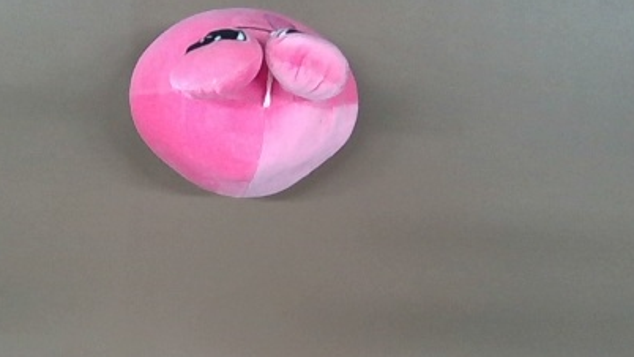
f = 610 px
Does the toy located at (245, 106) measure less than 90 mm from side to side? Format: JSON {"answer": false}
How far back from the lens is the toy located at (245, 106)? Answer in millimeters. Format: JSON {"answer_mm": 414}
